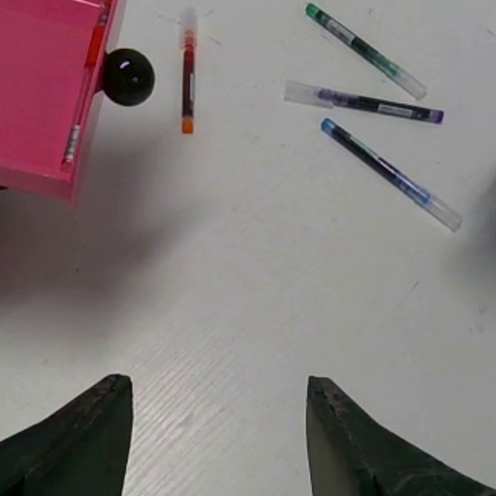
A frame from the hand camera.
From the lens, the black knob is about 12.7 inches away.
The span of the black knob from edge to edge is 1.1 inches.
